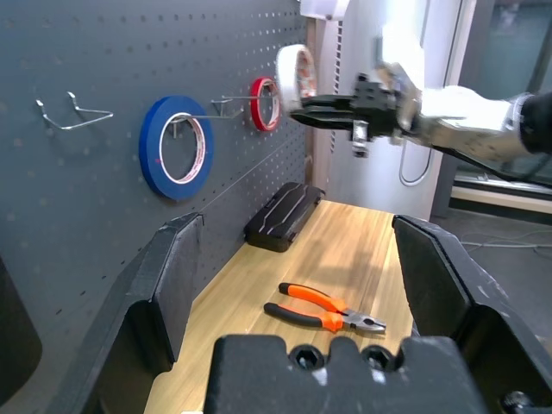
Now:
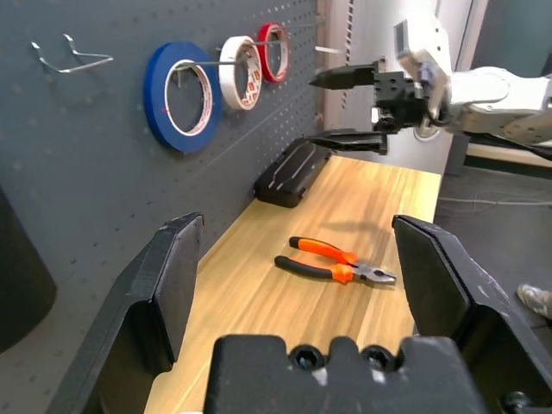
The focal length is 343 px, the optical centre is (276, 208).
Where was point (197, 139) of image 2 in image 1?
[189, 186]
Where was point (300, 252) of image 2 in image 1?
[290, 299]
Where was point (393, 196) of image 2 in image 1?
[382, 240]
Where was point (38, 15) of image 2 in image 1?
[45, 76]
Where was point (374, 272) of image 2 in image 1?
[364, 321]
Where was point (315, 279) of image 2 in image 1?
[304, 327]
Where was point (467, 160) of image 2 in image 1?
[452, 202]
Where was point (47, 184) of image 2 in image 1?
[38, 233]
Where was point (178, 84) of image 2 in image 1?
[173, 135]
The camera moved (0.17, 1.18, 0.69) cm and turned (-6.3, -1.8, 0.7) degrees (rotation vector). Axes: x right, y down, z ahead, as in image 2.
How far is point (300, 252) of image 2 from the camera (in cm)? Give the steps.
In image 1: (290, 299)
Lens distortion: small
With the camera's turn undone = (290, 299) rotated by (6.3, 1.8, -0.7) degrees = (301, 260)
Parallax in y = 260 - 252 = 8 px, too small to triangulate
Depth by eye ≈ 48.7 cm
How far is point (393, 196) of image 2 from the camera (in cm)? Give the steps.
In image 1: (382, 240)
Lens distortion: small
With the camera's turn undone = (382, 240) rotated by (6.3, 1.8, -0.7) degrees = (394, 201)
Parallax in y = 201 - 196 = 5 px, too small to triangulate
Depth by eye ≈ 58.9 cm
